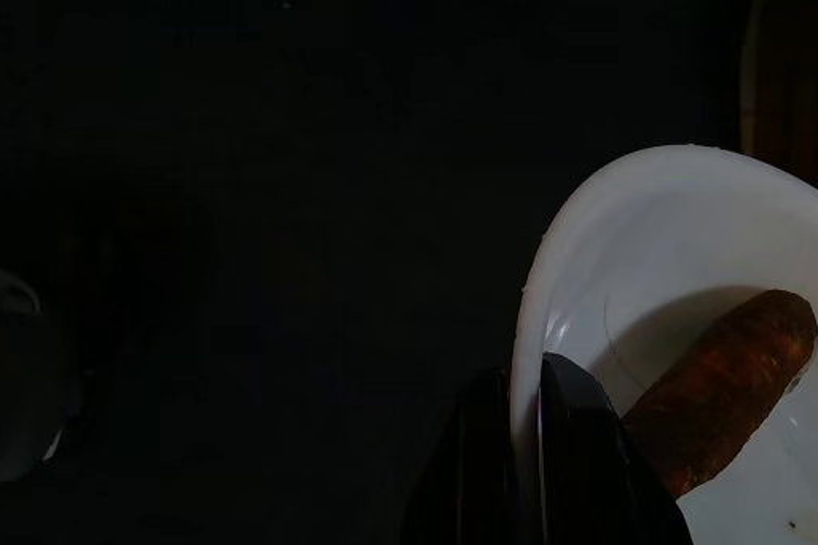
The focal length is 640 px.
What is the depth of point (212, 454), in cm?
57.6
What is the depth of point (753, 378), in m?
0.14
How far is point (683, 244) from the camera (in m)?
0.15
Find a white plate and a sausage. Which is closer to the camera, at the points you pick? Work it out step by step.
White plate: at (783, 419), depth ≈ 16.9 cm
Sausage: at (723, 383), depth ≈ 14.0 cm
Depths: 14.0 < 16.9
Closer to the camera: sausage
